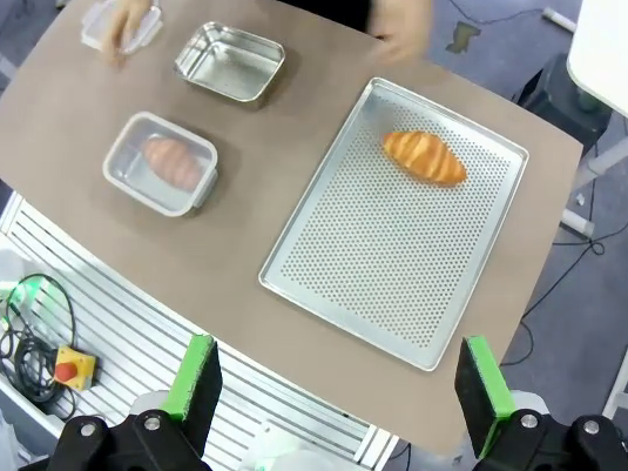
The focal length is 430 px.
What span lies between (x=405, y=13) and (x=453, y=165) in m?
0.246

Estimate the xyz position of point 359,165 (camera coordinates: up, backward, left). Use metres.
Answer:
(0.115, -0.685, -0.074)

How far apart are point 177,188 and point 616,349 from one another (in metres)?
1.724

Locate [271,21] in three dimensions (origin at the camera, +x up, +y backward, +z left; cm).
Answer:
(41.5, -75.4, 8.7)

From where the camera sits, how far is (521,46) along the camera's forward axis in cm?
166.9

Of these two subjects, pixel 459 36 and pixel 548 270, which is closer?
pixel 548 270

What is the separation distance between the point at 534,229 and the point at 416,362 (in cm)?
29.6

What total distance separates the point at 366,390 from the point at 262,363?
167 mm

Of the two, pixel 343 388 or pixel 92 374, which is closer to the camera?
pixel 343 388

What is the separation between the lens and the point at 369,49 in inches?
28.54

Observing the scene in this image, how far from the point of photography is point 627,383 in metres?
1.359

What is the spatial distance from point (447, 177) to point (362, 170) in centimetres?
13.9

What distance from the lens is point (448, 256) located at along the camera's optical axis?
0.646 meters

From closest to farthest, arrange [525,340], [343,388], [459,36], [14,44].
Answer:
[343,388], [525,340], [459,36], [14,44]

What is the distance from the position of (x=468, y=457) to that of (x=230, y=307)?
1.259m

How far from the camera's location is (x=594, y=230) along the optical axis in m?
1.492

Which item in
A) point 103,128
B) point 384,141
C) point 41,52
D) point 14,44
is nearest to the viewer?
point 384,141

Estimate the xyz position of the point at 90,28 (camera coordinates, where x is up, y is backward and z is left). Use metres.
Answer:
(0.463, -0.794, 0.515)

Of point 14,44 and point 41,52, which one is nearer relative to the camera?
point 41,52

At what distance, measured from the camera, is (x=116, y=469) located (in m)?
0.086

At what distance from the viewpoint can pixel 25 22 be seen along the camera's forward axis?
197.9 centimetres

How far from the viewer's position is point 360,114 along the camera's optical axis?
2.299 feet

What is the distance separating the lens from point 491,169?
0.667 meters
